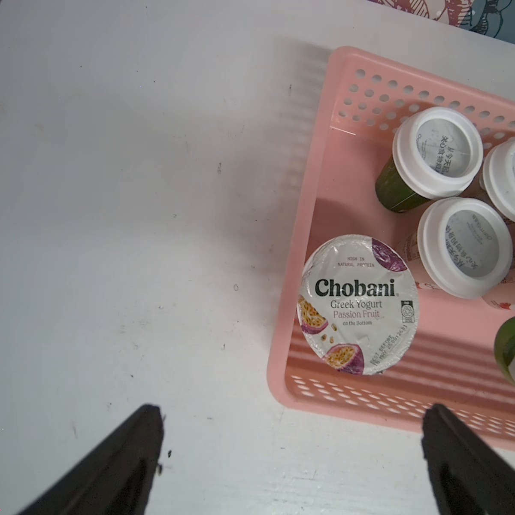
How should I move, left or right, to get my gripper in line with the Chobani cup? right
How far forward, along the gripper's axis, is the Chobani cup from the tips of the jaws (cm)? roughly 11.5 cm
